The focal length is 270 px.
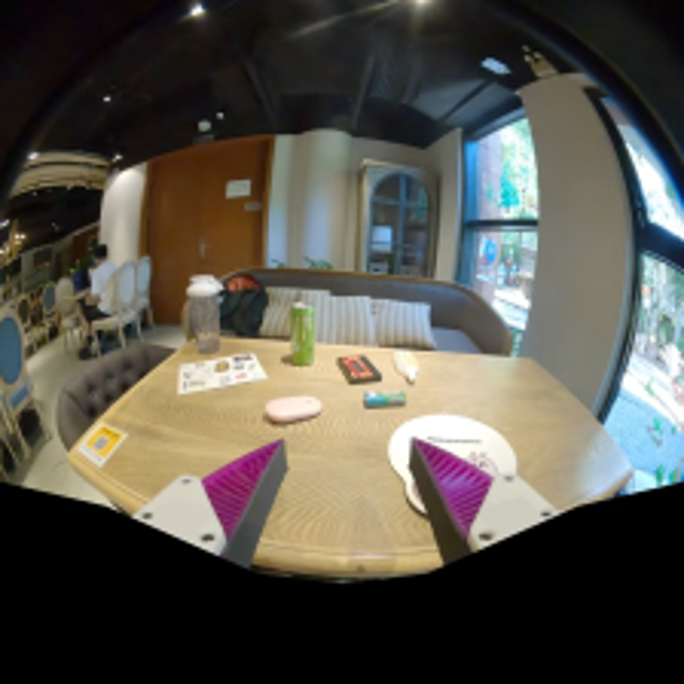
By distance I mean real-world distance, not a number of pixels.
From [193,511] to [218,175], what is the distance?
11.994 feet

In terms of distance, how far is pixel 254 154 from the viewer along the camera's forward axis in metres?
2.587

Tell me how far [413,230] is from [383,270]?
0.572m

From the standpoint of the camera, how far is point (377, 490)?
1.055 ft

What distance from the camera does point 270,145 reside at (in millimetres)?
2505

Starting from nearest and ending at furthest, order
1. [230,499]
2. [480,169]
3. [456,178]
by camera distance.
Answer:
1. [230,499]
2. [480,169]
3. [456,178]

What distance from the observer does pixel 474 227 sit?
205.0 cm

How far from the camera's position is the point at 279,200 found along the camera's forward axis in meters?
2.756

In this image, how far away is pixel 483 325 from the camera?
4.464 ft

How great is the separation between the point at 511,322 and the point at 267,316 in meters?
1.712

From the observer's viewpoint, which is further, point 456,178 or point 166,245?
point 166,245

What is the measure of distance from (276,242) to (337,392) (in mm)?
2763

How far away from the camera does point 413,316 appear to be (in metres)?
1.462

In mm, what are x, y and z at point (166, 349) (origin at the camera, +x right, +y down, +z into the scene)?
(-667, 31, 852)

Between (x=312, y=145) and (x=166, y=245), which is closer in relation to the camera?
(x=312, y=145)

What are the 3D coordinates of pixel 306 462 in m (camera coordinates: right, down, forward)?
(-0.053, 0.180, 0.365)

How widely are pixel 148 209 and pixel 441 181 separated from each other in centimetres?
370.0

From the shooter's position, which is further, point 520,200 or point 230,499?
point 520,200

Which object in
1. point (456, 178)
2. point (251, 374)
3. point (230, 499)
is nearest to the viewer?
point (230, 499)

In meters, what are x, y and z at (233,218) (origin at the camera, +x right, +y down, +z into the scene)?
(-1.339, -1.513, 2.841)

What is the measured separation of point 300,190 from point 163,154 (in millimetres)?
2236

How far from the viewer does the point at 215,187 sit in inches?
104.72

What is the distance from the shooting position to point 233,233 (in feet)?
9.532
